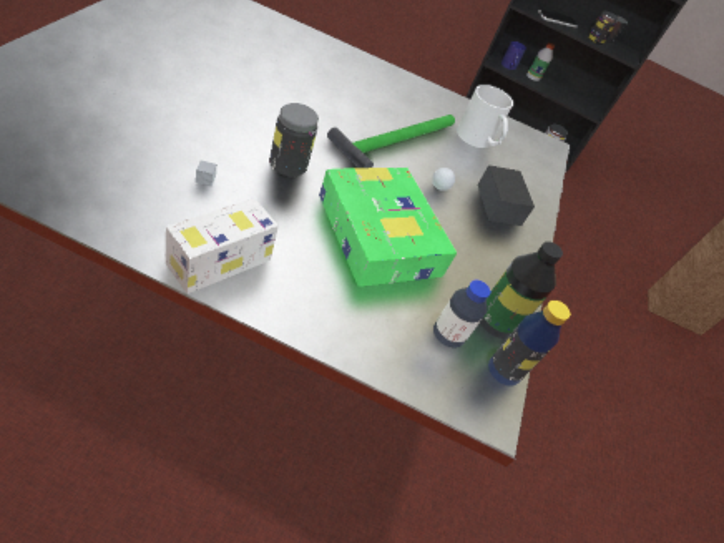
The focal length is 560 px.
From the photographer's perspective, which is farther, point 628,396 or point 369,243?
point 628,396

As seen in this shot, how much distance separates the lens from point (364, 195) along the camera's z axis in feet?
2.951

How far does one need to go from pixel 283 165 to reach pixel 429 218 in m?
0.265

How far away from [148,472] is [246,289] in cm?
62.5

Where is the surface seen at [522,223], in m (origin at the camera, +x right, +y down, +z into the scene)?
(0.303, -0.092, 1.055)

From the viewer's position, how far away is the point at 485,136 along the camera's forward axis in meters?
1.182

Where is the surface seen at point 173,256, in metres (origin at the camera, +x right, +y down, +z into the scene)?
(-0.253, -0.021, 0.742)

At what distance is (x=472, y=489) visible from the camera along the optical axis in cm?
135.3

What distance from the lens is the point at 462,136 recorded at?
120.2 centimetres

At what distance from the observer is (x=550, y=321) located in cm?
71.2

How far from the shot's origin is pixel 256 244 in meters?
0.779

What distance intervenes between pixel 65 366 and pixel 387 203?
87.5 cm

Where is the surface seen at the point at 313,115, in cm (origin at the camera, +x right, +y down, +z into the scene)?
(-8.1, -25.9, 91.6)

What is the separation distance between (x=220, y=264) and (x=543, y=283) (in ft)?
1.466

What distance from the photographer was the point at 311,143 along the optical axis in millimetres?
929

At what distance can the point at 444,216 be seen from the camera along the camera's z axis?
1016mm

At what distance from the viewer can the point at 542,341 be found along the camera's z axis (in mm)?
726

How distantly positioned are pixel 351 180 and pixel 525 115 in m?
1.885

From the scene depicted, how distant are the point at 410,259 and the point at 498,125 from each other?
489 mm
